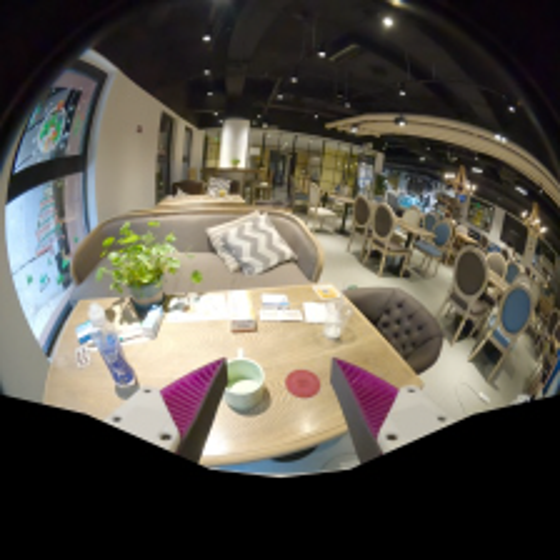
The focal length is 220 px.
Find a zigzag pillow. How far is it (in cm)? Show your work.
Position in the image: (253, 241)
Opposite edges: (238, 259), (280, 235)
Size in pixels = √((280 - 238)² + (259 - 235)²) = 48 px
Actual size ≈ 35.2 cm
Distance from the camera = focal length × actual size / size in pixels = 220 × 35.2 / 48 = 161.3 cm
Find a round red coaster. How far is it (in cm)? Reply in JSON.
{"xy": [303, 383], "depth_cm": 51.7}
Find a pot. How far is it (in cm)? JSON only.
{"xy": [146, 293], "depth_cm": 63.6}
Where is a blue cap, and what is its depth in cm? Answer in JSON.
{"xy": [118, 366], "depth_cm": 36.6}
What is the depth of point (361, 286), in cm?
255.0
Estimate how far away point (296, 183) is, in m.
6.302
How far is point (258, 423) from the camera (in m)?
0.405
